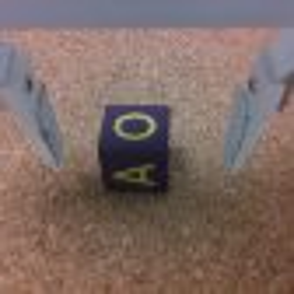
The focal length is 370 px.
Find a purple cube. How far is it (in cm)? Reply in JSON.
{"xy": [138, 148], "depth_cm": 16.0}
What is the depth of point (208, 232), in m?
0.172
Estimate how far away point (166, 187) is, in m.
0.181
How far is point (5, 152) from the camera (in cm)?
21.1
